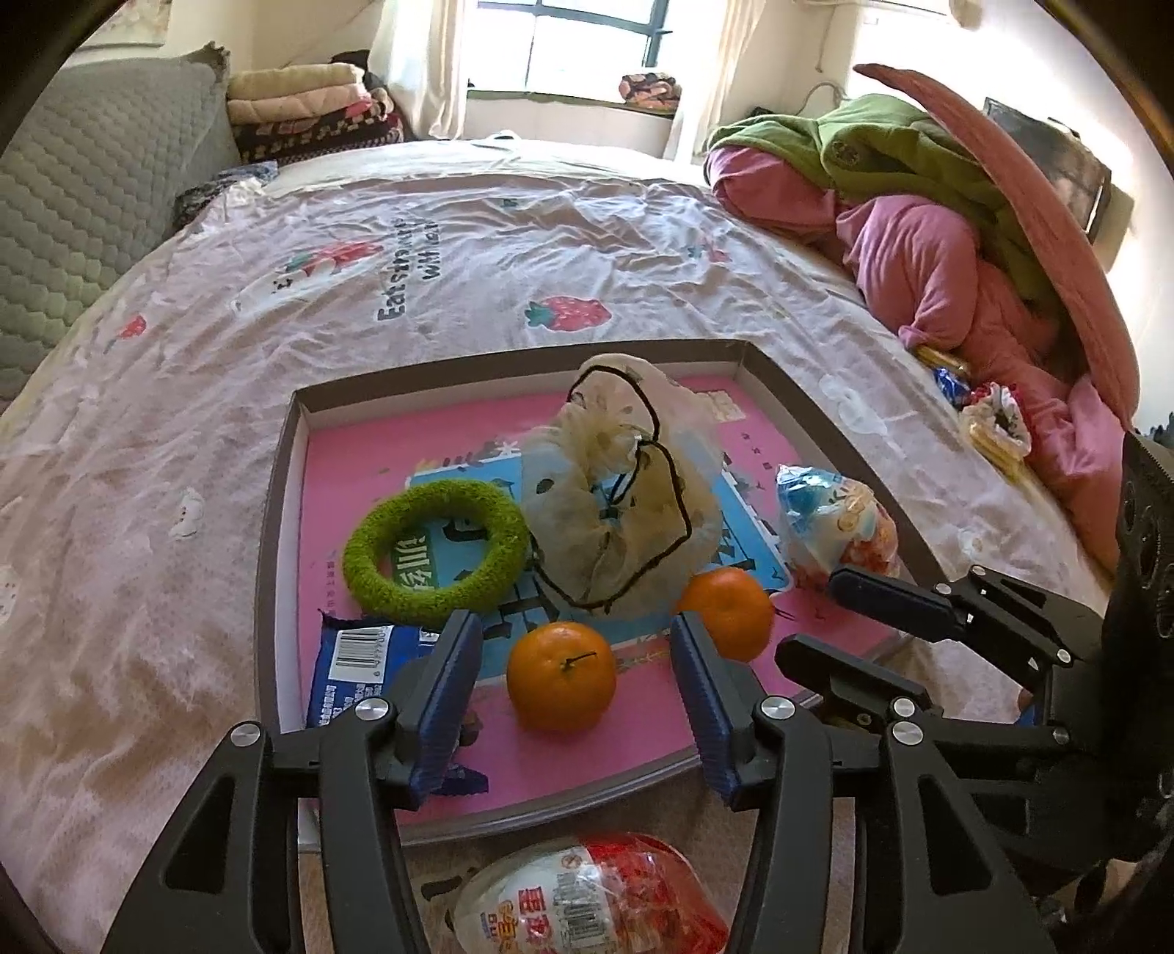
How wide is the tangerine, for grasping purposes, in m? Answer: About 0.037 m.
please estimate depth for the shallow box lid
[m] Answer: About 0.184 m.
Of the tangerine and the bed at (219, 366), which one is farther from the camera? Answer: The bed.
